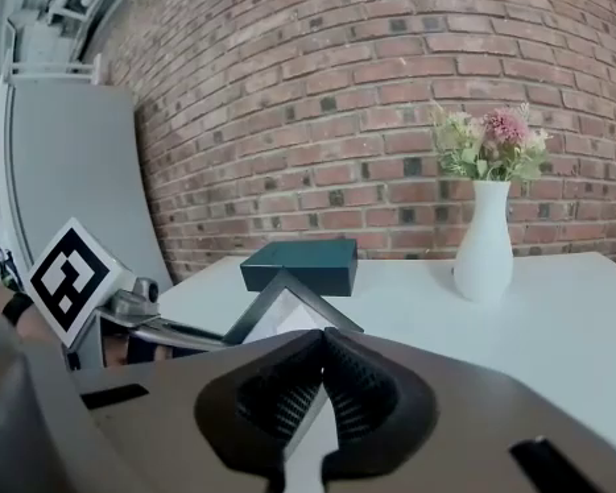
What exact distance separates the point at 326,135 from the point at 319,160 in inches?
2.59

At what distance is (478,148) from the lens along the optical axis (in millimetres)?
213

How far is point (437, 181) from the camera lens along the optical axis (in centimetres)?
40.0

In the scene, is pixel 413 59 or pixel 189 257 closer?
pixel 413 59

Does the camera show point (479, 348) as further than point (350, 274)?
No

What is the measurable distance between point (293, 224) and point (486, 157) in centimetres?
48.5

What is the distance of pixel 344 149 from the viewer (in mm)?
452

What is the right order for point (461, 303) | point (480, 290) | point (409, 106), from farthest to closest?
point (409, 106)
point (461, 303)
point (480, 290)

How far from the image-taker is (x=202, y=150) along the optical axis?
2.010 ft

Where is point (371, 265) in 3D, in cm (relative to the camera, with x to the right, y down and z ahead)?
(16.1, 5.0, 49.6)

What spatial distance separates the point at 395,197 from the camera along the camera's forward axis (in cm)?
45.2

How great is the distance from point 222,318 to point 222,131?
1.792ft

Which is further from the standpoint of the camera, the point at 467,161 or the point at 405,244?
the point at 405,244

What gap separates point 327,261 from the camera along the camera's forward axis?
1.303ft

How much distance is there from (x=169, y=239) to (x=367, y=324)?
96.4cm

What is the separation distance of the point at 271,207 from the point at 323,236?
0.598ft

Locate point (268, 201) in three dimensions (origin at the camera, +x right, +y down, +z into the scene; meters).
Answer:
(-0.120, -0.135, 0.587)

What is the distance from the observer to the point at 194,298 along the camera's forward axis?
1.545 feet

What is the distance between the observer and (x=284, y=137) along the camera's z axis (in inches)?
19.48

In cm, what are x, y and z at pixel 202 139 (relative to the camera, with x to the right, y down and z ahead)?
(-36.9, -36.2, 59.4)

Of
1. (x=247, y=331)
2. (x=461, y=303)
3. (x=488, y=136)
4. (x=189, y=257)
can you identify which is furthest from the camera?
(x=189, y=257)

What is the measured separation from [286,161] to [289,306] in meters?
0.44

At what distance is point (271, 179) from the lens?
55.7 cm
